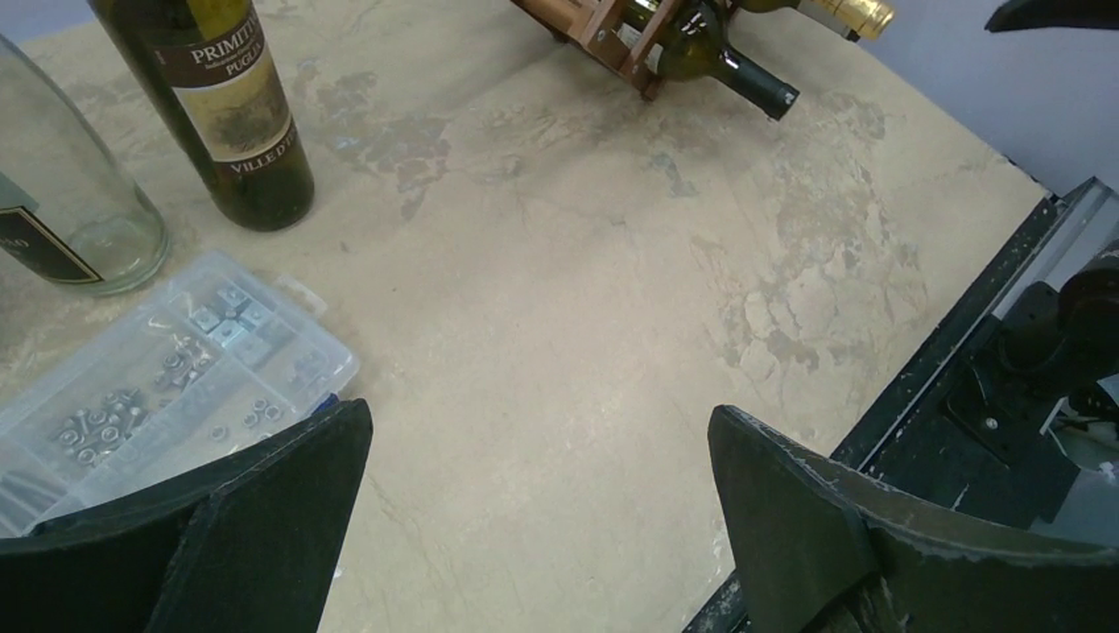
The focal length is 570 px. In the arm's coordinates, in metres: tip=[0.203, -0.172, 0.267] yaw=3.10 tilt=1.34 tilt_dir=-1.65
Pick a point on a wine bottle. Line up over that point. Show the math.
Wine bottle: at (697, 56)
Spot straight below the gripper: (497, 542)
Gap right in the image ≈ 0.146 m
Gap up in the image ≈ 0.385 m
Image right, in the arm's axes = (cos(yaw), sin(yaw)) = (cos(3.10), sin(3.10)) = (-0.999, 0.042)
Image up, in the arm's axes = (-sin(yaw), cos(yaw)) = (-0.042, -0.999)
Move = gap right * image right + gap up * image up = 0.146 * (-0.999, 0.042) + 0.385 * (-0.042, -0.999) = (-0.162, -0.378) m
Target = tip + move = (0.203, -0.172) + (-0.162, -0.378) = (0.041, -0.550) m
Distance to move = sqrt((-0.162)^2 + (-0.378)^2) = 0.411 m
Lined up before moving (within 0.02 m)? 0.411 >= 0.02, so no
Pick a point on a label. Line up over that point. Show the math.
Label: at (219, 71)
Spot straight below the gripper: (497, 542)
Gap right in the image ≈ -0.173 m
Gap up in the image ≈ 0.221 m
Image right, in the arm's axes = (cos(yaw), sin(yaw)) = (cos(3.10), sin(3.10)) = (-0.999, 0.042)
Image up, in the arm's axes = (-sin(yaw), cos(yaw)) = (-0.042, -0.999)
Move = gap right * image right + gap up * image up = -0.173 * (-0.999, 0.042) + 0.221 * (-0.042, -0.999) = (0.164, -0.228) m
Target = tip + move = (0.203, -0.172) + (0.164, -0.228) = (0.367, -0.400) m
Distance to move = sqrt(0.164^2 + (-0.228)^2) = 0.281 m
Lined up before moving (within 0.02 m)? 0.281 >= 0.02, so no
